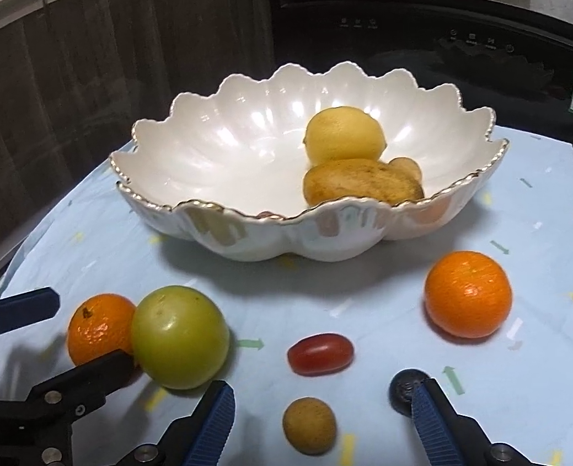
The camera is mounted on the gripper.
The white scalloped bowl at (185, 151) closer than the red grape tomato at (320, 354)?
Answer:
No
Depth comparison between the small tan fruit at (309, 425) and the black built-in appliance at (455, 36): which is farther?
Answer:
The black built-in appliance
What's the as-the-crow-flies distance from the green fruit at (180, 338) to the white scalloped bowl at (185, 151)? Use cm.
Answer:
20.4 centimetres
